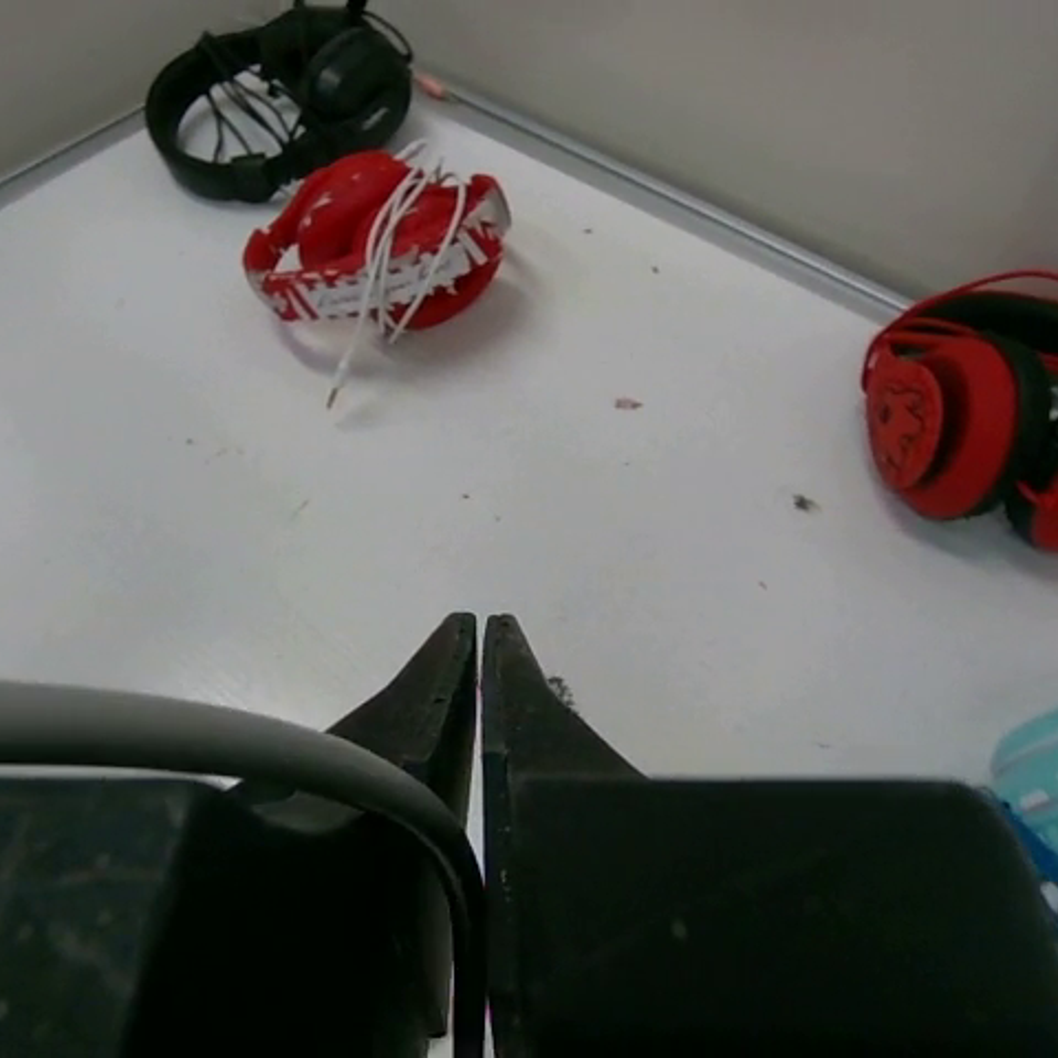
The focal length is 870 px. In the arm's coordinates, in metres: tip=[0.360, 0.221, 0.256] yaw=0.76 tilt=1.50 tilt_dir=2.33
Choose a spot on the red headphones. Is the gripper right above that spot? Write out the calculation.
Red headphones: pixel (1045, 408)
Where the gripper would land: (523, 924)
Error right in the picture ≈ 0.236 m
Error up in the picture ≈ 0.193 m
Picture right, in the arm's axes = (cos(yaw), sin(yaw)) = (cos(0.76), sin(0.76)) = (0.725, 0.689)
Picture up, in the arm's axes = (-sin(yaw), cos(yaw)) = (-0.689, 0.725)
Move = error right × picture right + error up × picture up = 0.236 × (0.725, 0.689) + 0.193 × (-0.689, 0.725) = (0.038, 0.303) m
Goal = tip + move = (0.360, 0.221) + (0.038, 0.303) = (0.398, 0.524) m
Length of the move = √(0.038² + 0.303²) = 0.305 m
Lined up (within 0.02 m)? 0.305 ≥ 0.02, so no
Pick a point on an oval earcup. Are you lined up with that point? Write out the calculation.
Oval earcup: pixel (990, 380)
Where the gripper would land: (523, 924)
Error right in the picture ≈ 0.213 m
Error up in the picture ≈ 0.205 m
Picture right, in the arm's axes = (cos(yaw), sin(yaw)) = (cos(0.76), sin(0.76)) = (0.725, 0.689)
Picture up, in the arm's axes = (-sin(yaw), cos(yaw)) = (-0.689, 0.725)
Move = error right × picture right + error up × picture up = 0.213 × (0.725, 0.689) + 0.205 × (-0.689, 0.725) = (0.013, 0.295) m
Goal = tip + move = (0.360, 0.221) + (0.013, 0.295) = (0.373, 0.516) m
Length of the move = √(0.013² + 0.295²) = 0.295 m
Lined up (within 0.02 m)? 0.295 ≥ 0.02, so no
